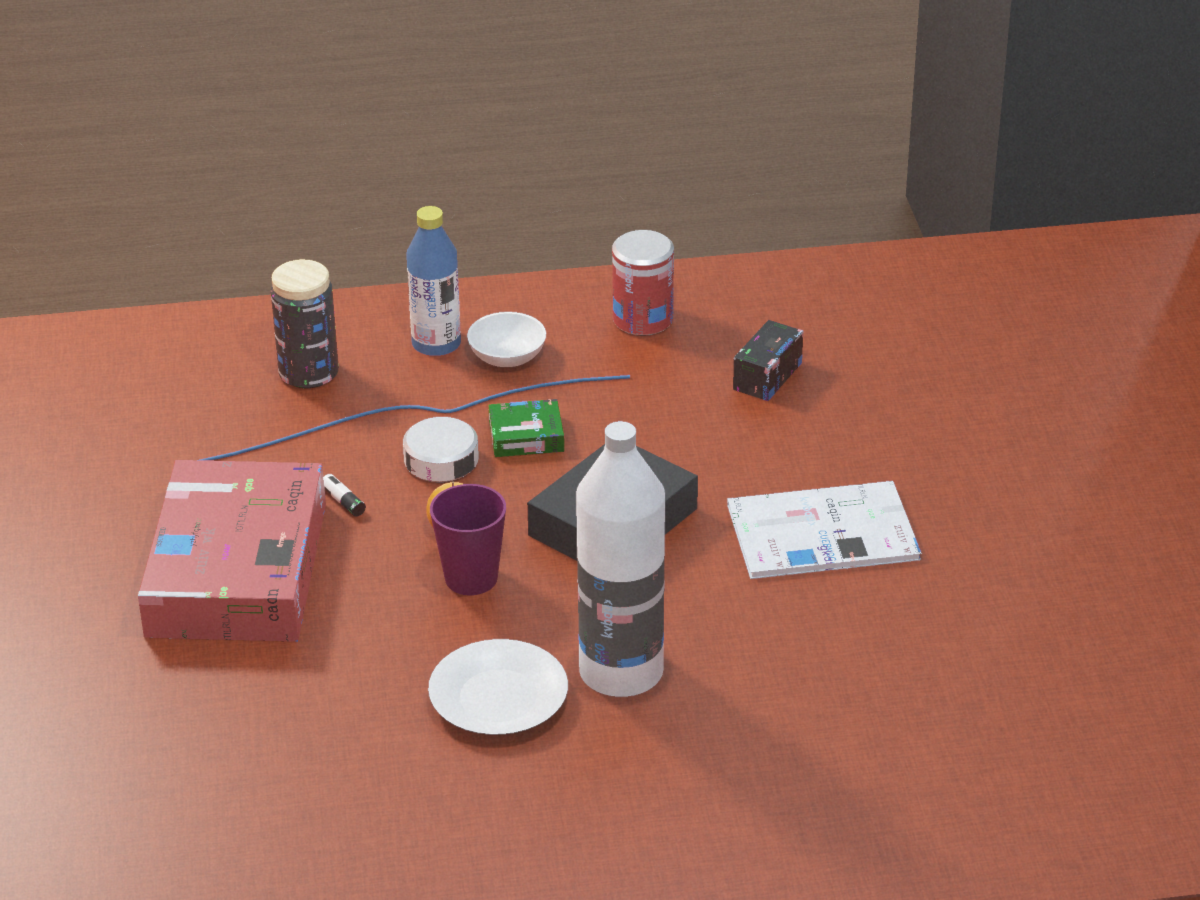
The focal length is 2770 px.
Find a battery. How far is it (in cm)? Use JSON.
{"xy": [344, 495], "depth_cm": 309.5}
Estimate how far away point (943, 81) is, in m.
4.493
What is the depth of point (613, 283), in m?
3.345
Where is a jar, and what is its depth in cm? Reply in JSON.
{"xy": [304, 324], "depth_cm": 322.0}
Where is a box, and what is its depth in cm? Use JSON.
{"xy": [768, 360], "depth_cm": 323.8}
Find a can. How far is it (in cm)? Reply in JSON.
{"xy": [643, 282], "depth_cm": 331.1}
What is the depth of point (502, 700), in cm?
284.7
